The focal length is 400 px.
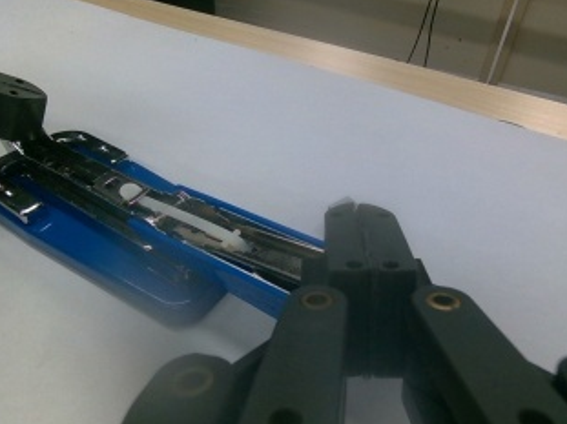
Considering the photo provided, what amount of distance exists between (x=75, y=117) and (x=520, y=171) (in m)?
0.269

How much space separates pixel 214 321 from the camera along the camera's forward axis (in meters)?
0.150

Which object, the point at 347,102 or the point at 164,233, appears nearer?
the point at 164,233

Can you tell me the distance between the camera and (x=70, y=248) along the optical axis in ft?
0.547

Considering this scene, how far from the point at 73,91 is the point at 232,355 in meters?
0.232

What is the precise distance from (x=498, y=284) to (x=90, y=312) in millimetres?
161

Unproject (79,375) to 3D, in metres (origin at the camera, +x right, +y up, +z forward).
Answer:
(-0.067, -0.054, 0.138)

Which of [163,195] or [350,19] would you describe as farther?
[350,19]

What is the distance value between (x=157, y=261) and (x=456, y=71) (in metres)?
1.371

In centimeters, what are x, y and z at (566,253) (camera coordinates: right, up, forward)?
(12.7, -1.9, 16.6)

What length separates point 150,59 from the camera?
32.2 cm

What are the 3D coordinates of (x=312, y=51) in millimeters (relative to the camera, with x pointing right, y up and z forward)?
(29, 158, 388)

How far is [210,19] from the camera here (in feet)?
1.480

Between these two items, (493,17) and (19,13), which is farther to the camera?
(493,17)

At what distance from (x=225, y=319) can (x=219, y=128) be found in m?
0.134

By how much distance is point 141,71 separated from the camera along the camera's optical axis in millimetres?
305

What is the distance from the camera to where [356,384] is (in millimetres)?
128

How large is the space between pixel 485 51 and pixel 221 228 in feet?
4.404

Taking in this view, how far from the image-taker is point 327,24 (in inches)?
53.59

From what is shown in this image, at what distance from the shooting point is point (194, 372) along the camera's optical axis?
5.2 centimetres

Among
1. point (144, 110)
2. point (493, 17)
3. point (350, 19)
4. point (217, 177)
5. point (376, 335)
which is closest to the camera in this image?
point (376, 335)

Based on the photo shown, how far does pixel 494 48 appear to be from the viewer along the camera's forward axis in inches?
46.02

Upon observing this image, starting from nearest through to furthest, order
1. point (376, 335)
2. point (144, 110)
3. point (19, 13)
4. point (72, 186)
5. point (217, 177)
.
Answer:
point (376, 335) < point (72, 186) < point (217, 177) < point (144, 110) < point (19, 13)
